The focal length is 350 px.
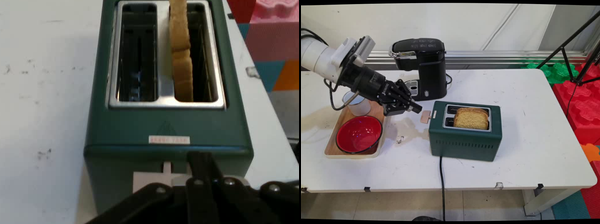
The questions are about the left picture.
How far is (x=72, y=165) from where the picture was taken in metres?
0.437

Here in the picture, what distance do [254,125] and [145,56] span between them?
178 millimetres

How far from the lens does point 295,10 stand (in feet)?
3.325

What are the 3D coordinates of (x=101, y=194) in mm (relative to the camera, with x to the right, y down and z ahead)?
(-43, 74, 310)

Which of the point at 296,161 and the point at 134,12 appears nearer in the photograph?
the point at 134,12

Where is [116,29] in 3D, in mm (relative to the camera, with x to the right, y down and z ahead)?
(-32, -82, 343)

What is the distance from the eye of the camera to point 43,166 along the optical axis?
1.429 ft

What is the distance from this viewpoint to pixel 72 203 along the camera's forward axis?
40.7 centimetres

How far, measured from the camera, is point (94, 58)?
0.551 metres

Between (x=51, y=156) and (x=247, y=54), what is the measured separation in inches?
13.13

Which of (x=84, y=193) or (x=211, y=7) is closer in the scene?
(x=211, y=7)

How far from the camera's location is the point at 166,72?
30.2 cm

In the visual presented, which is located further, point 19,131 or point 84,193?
point 19,131

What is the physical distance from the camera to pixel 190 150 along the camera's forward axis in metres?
0.255

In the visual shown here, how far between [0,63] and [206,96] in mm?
369

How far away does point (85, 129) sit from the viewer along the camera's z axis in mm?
470

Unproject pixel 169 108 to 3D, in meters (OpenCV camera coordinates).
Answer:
(0.016, -0.002, 0.276)

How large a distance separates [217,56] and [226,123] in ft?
0.256

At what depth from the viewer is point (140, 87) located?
40.9cm

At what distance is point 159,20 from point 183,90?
8.6 cm

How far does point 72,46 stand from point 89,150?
13.73 inches

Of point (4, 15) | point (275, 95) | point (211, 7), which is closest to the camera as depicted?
point (211, 7)

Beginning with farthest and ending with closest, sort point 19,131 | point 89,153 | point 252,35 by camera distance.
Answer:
point 252,35, point 19,131, point 89,153
